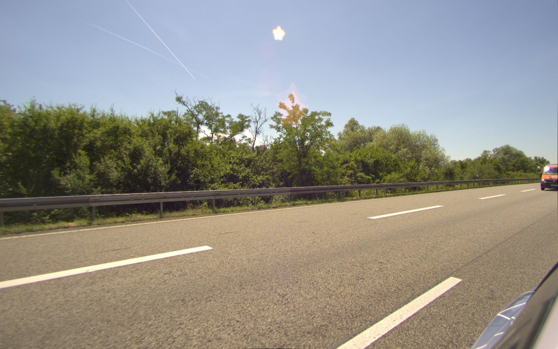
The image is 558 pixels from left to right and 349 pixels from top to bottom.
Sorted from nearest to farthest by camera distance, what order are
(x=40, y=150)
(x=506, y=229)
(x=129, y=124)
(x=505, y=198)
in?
(x=506, y=229)
(x=40, y=150)
(x=129, y=124)
(x=505, y=198)

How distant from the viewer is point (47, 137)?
10.4 metres

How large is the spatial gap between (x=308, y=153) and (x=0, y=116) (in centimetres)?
1483

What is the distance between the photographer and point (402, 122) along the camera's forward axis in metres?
42.3

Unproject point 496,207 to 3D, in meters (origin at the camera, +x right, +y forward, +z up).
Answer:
(9.22, 12.01, -1.47)

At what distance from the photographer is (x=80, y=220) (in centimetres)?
816

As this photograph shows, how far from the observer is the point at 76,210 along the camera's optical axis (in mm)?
9940

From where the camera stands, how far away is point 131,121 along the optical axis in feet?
46.6

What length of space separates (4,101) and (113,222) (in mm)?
8405

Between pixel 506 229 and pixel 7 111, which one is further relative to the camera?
pixel 7 111

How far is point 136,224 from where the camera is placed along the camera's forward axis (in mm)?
8180

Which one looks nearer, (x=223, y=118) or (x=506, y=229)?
(x=506, y=229)

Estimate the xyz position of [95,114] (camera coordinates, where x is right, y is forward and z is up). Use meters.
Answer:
(-7.87, 12.65, 2.39)

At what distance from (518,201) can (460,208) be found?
599 cm

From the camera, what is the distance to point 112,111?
12.3 metres

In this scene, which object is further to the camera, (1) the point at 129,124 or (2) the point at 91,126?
(1) the point at 129,124

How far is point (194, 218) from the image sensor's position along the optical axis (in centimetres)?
904

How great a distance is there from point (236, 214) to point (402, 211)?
6.27 metres

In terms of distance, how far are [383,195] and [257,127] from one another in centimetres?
937

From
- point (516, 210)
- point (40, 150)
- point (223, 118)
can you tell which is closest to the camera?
point (40, 150)

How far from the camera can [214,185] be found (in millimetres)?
12516

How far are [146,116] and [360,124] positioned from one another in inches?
1799

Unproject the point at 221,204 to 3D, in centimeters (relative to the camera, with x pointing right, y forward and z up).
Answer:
(-242, 1299, -143)
